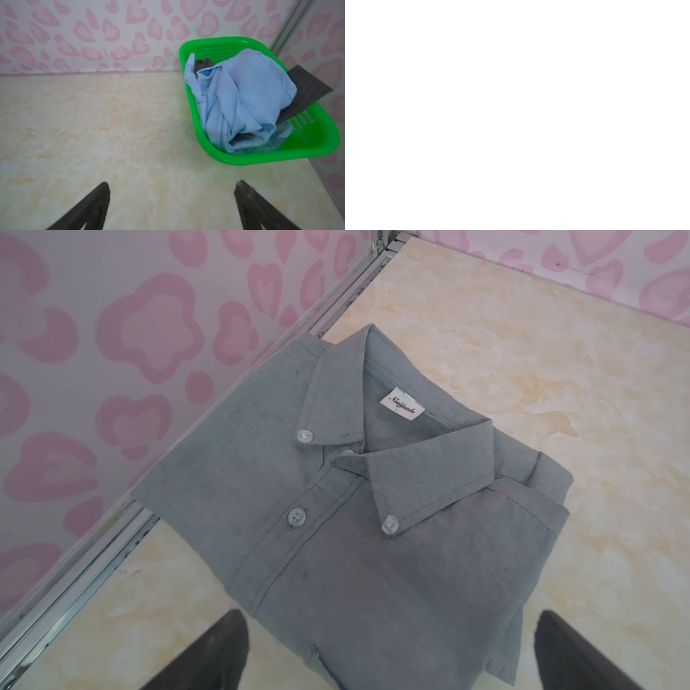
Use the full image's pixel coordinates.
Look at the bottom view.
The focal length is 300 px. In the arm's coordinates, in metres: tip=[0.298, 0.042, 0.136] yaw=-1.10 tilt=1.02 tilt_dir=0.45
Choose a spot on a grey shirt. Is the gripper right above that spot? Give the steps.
Grey shirt: at (341, 513)
Spot straight below the gripper: (377, 642)
Gap right in the picture ≈ -0.028 m
Gap up in the picture ≈ 0.078 m
Picture right, in the arm's axes = (cos(yaw), sin(yaw)) = (cos(-1.10), sin(-1.10)) = (0.454, -0.891)
Picture up, in the arm's axes = (-sin(yaw), cos(yaw)) = (0.891, 0.454)
Move = gap right × picture right + gap up × picture up = -0.028 × (0.454, -0.891) + 0.078 × (0.891, 0.454) = (0.057, 0.060) m
Goal = tip + move = (0.298, 0.042) + (0.057, 0.060) = (0.355, 0.102) m
Distance to move = √(0.057² + 0.060²) = 0.083 m
Lined up (within 0.02 m)? 0.083 ≥ 0.02, so no
